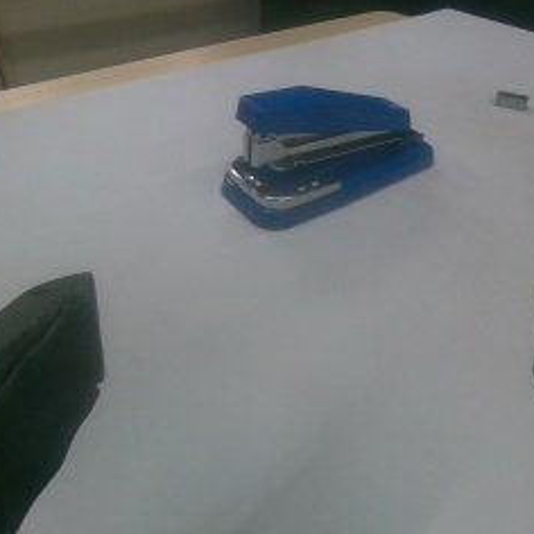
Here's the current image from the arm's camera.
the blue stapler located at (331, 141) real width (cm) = 6.8
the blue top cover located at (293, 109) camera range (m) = 0.244
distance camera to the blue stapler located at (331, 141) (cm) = 27.7
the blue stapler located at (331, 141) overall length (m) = 0.113
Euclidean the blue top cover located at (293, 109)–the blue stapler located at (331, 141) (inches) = 1.6
